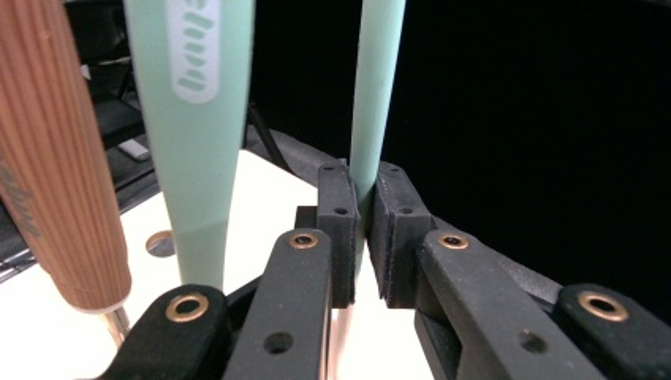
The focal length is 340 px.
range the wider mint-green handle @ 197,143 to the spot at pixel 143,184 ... 1.536 metres
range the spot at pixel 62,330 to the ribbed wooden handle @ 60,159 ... 0.407 metres
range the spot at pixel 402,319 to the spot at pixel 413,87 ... 1.007 metres
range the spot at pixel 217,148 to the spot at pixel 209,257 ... 0.037 metres
